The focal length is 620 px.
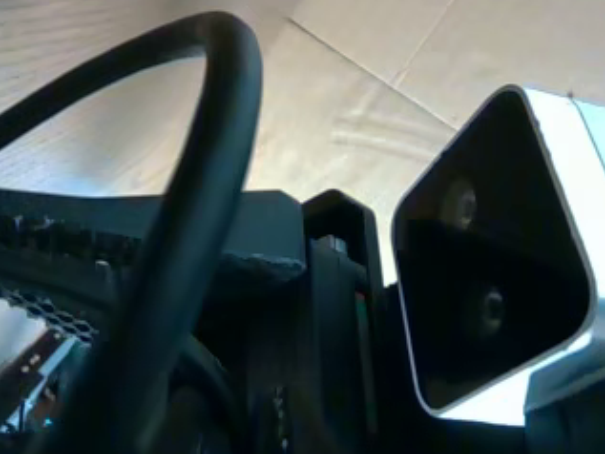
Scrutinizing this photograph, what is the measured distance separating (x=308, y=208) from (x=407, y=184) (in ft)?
2.718

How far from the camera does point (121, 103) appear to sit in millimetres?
351

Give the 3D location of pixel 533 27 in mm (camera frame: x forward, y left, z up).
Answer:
(835, -300, 263)

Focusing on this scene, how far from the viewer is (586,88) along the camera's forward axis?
0.865m

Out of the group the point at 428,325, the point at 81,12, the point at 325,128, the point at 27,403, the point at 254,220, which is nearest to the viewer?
the point at 428,325

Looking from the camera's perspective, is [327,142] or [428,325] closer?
[428,325]

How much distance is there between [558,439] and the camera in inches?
3.57

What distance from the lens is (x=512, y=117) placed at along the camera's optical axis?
3.67 inches

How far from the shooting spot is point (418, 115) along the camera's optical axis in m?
0.908

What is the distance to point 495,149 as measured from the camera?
97 mm

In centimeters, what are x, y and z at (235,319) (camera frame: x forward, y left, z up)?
(13.3, 1.5, -2.0)

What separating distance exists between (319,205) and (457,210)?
49mm

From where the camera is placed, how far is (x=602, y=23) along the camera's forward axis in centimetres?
82.5

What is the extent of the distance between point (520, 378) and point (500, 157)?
0.104 ft

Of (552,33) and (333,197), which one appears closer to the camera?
(333,197)

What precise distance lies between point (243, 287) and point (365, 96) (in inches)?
31.78

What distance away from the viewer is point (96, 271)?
10.7 centimetres

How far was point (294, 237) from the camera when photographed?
0.132 metres

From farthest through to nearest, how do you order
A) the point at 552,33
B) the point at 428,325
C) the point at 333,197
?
the point at 552,33
the point at 333,197
the point at 428,325

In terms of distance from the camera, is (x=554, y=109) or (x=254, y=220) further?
(x=254, y=220)

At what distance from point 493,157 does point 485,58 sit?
0.823 meters

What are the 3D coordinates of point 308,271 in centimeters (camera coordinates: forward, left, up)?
(12.9, -0.1, -0.9)

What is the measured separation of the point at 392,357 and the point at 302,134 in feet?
2.677
